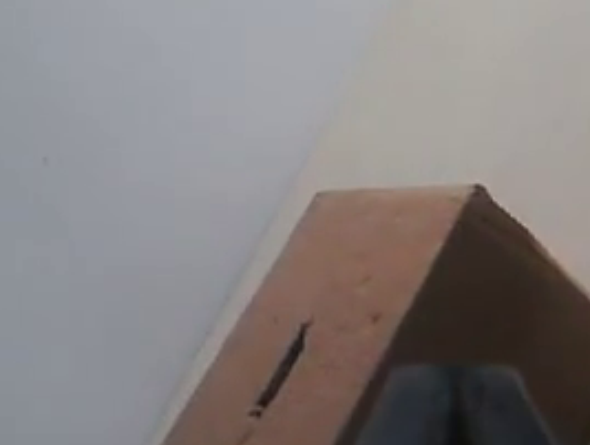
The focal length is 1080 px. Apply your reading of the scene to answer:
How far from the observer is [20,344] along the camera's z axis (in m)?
0.744

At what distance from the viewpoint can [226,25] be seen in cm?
84.1

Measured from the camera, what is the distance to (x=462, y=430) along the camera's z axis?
0.324 feet

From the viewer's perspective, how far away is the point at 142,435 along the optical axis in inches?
30.81

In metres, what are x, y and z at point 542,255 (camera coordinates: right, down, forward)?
(0.099, 0.014, 0.429)

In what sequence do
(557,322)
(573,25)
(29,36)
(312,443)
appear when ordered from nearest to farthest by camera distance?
(312,443)
(557,322)
(573,25)
(29,36)

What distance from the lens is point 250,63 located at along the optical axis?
850 mm

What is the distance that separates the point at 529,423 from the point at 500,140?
559 millimetres

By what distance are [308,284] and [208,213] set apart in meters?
0.352

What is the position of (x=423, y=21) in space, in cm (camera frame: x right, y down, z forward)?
(10.2, -16.1, 85.9)

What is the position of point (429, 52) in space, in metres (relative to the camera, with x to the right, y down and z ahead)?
(0.101, -0.129, 0.811)

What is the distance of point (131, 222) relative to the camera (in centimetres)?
79.0

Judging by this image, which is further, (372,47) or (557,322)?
(372,47)

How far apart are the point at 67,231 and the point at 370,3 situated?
324 millimetres

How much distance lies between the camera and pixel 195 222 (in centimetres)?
81.5

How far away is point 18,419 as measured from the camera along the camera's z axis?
2.432ft

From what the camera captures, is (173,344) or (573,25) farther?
(173,344)

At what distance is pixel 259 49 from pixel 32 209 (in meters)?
0.214

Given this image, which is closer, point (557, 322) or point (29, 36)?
point (557, 322)

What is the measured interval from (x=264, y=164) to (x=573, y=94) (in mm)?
302

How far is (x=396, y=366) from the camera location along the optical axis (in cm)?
39.6

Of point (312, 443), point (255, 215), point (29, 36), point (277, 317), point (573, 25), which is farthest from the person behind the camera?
point (255, 215)

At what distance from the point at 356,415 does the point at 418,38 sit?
1.667 feet
